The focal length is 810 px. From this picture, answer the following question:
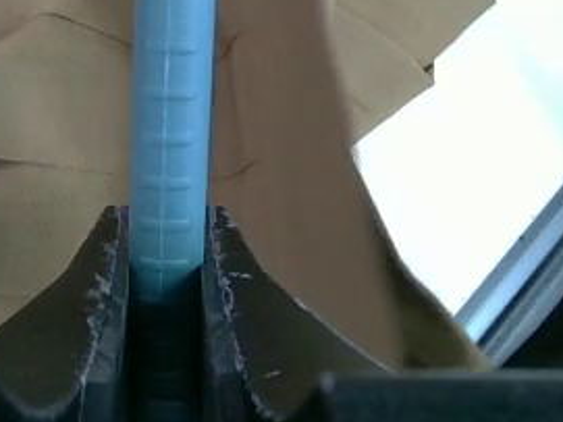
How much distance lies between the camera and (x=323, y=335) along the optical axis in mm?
92

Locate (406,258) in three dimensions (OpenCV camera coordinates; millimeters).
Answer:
(54, 20, 378)

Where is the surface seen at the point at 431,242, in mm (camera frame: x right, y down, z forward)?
(66, 12, 386)

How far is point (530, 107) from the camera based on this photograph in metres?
0.432

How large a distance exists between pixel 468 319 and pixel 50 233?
20.8 centimetres

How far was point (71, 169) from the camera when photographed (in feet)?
0.878

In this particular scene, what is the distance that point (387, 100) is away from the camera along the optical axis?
368 mm

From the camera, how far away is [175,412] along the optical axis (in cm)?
11.7

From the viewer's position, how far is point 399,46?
1.228 ft

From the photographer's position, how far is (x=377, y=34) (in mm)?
367

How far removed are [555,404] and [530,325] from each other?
0.387 m

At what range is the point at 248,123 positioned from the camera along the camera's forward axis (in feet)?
0.872

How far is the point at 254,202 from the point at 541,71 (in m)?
0.231

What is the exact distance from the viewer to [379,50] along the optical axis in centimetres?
36.6

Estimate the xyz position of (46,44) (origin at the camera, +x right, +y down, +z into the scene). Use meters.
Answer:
(-0.083, -0.059, 0.273)
